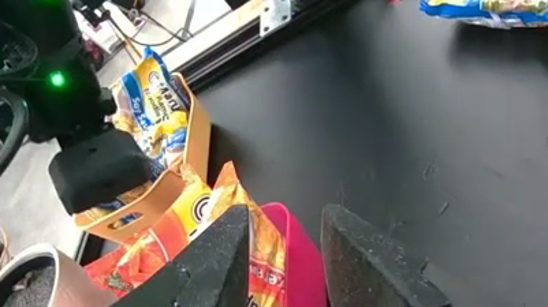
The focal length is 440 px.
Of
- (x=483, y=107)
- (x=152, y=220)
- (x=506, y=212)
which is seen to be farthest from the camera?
(x=152, y=220)

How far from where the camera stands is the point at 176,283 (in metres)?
0.07

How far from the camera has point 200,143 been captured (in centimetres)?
52.4

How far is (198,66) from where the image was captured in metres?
0.69

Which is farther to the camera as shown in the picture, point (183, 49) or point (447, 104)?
point (183, 49)

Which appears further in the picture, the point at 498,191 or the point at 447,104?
the point at 447,104

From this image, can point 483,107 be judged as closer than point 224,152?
Yes

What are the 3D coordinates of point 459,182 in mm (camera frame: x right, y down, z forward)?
(136, 21, 334)

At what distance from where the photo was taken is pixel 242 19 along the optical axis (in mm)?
708

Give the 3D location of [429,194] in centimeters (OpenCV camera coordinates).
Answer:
(11.7, 3.1, 34.2)

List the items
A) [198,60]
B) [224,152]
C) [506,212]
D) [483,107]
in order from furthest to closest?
[198,60] > [224,152] > [483,107] > [506,212]

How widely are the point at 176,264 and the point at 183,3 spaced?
12.580ft

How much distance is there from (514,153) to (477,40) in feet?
0.43

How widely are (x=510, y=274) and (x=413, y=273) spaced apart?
24.5cm

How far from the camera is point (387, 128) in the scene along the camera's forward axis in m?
0.40

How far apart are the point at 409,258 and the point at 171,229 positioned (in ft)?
0.84

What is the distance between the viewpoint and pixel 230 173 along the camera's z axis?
11.36 inches

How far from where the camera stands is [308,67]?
1.741 feet

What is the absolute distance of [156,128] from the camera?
52.0 centimetres

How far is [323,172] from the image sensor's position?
1.374 feet

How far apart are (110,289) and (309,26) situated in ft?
1.35

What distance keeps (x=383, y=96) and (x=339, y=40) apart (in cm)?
12.5

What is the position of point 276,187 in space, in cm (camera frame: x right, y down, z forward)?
(0.2, 3.4, 44.2)
